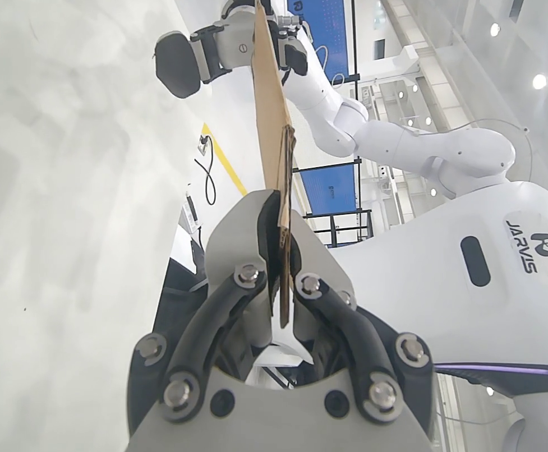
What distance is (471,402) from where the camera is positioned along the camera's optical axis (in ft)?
13.220

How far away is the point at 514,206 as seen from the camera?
338mm

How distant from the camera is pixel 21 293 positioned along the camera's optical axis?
0.230m

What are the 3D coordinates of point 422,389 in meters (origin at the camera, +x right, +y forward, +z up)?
(0.036, 0.063, -0.040)

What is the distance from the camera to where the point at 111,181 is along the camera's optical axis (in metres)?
0.339

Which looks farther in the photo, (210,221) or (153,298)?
(210,221)

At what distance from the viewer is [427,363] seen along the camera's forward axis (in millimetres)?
68

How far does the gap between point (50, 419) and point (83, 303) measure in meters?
0.108

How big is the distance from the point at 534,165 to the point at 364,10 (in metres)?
4.495

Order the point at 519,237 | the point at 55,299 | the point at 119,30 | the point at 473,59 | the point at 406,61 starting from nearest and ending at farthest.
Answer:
the point at 55,299
the point at 519,237
the point at 119,30
the point at 473,59
the point at 406,61

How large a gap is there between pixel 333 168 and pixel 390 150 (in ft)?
12.621

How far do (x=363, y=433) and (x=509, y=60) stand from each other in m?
5.533

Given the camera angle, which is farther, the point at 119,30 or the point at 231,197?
the point at 231,197

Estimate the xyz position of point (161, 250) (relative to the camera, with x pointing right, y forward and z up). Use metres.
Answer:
(-0.177, 0.428, -0.038)

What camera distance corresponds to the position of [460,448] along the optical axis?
4.071 m

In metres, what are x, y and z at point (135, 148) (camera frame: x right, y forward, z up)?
(-0.200, 0.384, 0.111)

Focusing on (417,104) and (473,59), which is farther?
(417,104)

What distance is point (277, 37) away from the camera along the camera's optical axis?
0.263 meters

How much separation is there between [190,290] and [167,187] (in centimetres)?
52.7

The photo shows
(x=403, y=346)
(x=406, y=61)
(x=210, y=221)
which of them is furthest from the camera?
(x=406, y=61)

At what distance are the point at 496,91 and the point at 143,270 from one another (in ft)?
17.723

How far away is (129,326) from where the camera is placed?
35.0 centimetres

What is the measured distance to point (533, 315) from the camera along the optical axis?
28.1 centimetres
